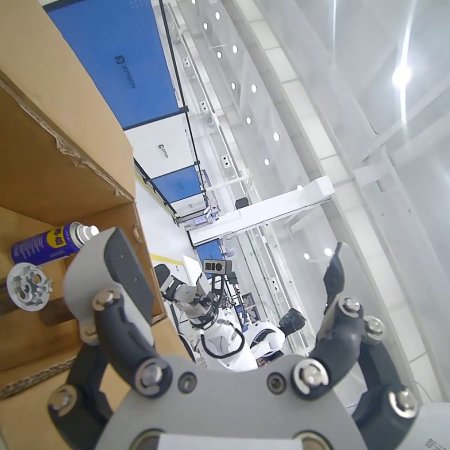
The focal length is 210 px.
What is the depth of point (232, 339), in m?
0.454
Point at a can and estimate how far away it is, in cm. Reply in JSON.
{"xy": [49, 240], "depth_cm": 28.4}
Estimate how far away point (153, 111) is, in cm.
263.1
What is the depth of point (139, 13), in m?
1.622
